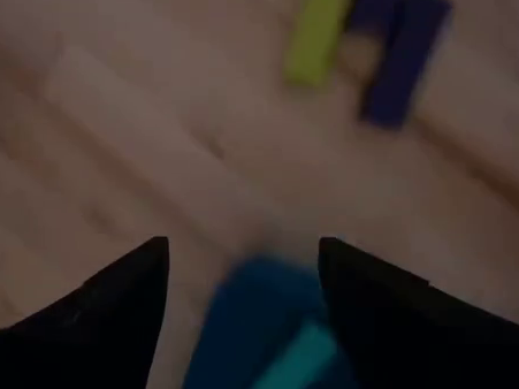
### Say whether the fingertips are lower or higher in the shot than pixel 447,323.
In the shot, the fingertips appear higher than pixel 447,323.

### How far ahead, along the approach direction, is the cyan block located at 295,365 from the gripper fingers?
Approx. 83 mm.

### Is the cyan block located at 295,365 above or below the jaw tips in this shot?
The cyan block located at 295,365 appears below the jaw tips in the shot.

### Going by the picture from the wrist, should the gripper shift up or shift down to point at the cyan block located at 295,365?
It has to go down to point at the cyan block located at 295,365.

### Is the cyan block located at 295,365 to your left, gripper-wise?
No

